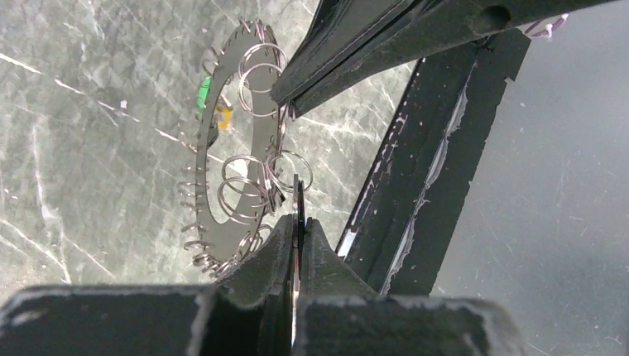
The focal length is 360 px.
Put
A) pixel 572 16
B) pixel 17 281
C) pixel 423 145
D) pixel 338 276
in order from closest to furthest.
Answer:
1. pixel 338 276
2. pixel 17 281
3. pixel 423 145
4. pixel 572 16

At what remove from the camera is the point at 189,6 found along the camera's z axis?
0.370 m

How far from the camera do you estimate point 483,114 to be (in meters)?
0.433

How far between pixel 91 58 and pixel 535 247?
538 millimetres

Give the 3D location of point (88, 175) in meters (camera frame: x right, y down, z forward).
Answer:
(-0.212, -0.003, 0.335)

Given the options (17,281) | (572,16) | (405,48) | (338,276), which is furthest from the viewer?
(572,16)

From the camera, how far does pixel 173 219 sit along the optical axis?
13.69 inches

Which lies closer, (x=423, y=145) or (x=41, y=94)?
(x=41, y=94)

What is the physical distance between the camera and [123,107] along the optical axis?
1.139 feet

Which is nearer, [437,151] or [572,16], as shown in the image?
[437,151]

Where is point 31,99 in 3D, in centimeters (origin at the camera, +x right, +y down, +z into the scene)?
(-26.2, -7.2, 33.0)

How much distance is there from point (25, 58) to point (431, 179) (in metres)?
0.425

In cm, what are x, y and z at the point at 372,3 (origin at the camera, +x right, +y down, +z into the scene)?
(1.7, -5.0, 10.2)

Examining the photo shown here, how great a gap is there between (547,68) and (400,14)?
46.7cm

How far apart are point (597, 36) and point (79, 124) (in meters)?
0.650

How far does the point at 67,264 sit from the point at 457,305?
38.2cm

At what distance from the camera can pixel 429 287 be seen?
396mm

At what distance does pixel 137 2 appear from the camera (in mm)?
359

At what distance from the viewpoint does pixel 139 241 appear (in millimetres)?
339

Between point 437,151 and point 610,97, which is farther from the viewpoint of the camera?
point 610,97

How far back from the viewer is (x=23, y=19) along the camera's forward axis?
13.18 inches

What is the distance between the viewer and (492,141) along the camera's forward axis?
1.420 ft

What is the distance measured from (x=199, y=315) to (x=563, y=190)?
53.6 cm
